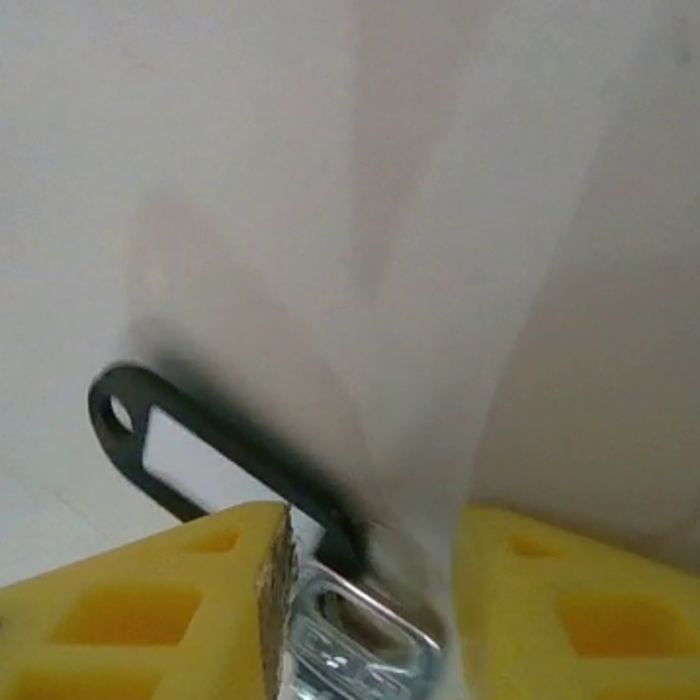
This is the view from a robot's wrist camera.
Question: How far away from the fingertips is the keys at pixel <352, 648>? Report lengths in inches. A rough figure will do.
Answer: 1

